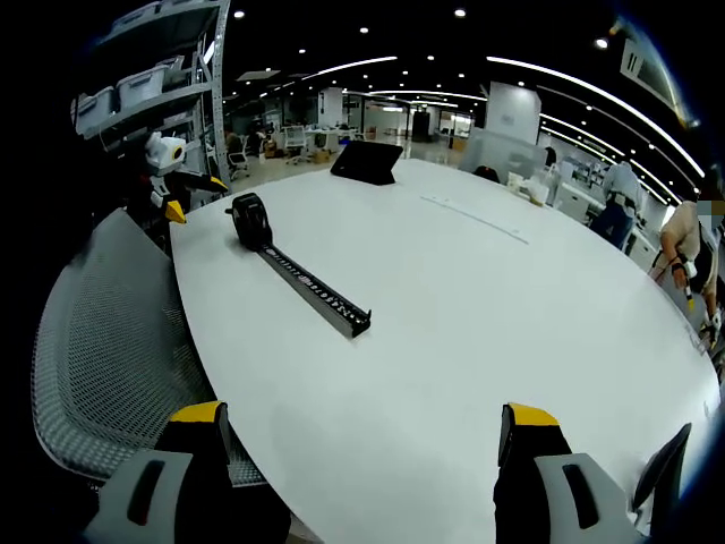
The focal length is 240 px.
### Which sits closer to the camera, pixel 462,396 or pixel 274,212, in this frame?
pixel 462,396

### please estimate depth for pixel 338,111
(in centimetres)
483.1 cm

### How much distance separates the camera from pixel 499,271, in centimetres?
33.4 cm

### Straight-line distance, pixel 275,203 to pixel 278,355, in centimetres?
39.8 cm

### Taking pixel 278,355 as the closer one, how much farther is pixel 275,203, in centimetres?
28.3 cm

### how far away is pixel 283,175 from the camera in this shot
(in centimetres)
318.8 cm

